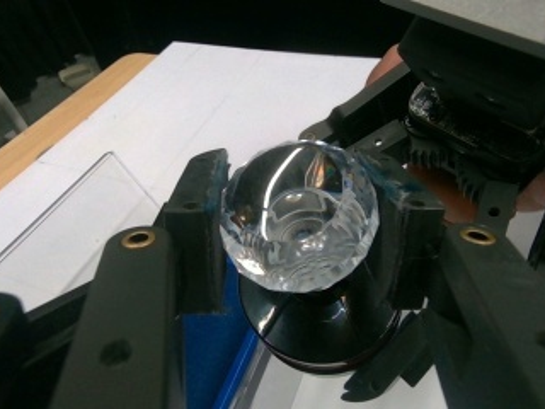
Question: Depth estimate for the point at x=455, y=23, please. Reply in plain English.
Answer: About 9.0cm from the camera.

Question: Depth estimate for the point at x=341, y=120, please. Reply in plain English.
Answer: About 15.7cm from the camera.

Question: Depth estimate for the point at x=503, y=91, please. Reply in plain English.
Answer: About 9.7cm from the camera.

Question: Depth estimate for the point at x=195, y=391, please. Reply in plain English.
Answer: About 20.3cm from the camera.

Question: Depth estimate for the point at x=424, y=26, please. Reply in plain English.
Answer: About 10.4cm from the camera.

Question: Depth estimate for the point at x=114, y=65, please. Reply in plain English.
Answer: About 57.3cm from the camera.

